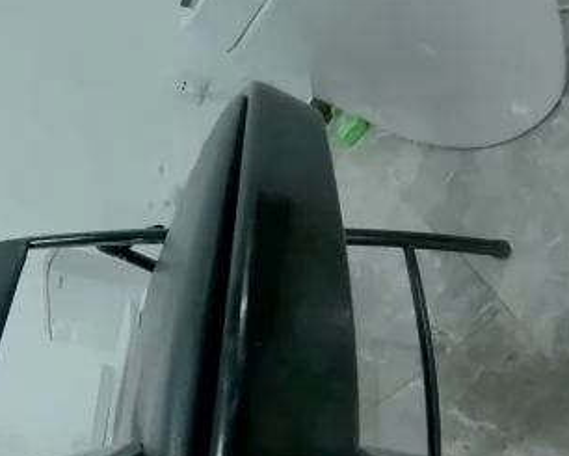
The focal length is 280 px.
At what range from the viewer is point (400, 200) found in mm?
615

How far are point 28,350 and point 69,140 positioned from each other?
1.222 m

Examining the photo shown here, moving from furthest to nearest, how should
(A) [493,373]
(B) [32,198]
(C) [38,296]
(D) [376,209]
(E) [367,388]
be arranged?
(C) [38,296], (B) [32,198], (D) [376,209], (E) [367,388], (A) [493,373]

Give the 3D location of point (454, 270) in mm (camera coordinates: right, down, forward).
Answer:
(280, 56, 441)

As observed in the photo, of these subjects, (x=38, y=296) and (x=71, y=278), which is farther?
(x=38, y=296)

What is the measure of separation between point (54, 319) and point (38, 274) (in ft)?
1.417

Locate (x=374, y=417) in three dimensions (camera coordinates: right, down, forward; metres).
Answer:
(0.174, 0.323, 0.423)

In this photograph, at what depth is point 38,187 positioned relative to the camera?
0.845 metres

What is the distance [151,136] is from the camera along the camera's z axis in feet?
2.955

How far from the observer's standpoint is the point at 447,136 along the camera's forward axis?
20.24 inches

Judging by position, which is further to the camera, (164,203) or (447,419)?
(164,203)

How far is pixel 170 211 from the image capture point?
1.040 meters

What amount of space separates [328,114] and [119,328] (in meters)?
1.009

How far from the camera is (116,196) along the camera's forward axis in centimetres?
95.6

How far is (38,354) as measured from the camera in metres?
1.078

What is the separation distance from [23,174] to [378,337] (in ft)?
4.079

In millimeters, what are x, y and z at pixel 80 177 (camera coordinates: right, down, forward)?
(-714, -222, 887)

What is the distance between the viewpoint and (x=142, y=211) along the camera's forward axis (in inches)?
39.77

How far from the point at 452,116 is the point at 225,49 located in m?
0.684

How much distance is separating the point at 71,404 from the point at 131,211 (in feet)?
4.233

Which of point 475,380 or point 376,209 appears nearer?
point 475,380

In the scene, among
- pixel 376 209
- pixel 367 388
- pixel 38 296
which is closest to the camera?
pixel 367 388

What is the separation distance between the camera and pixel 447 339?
39.4cm
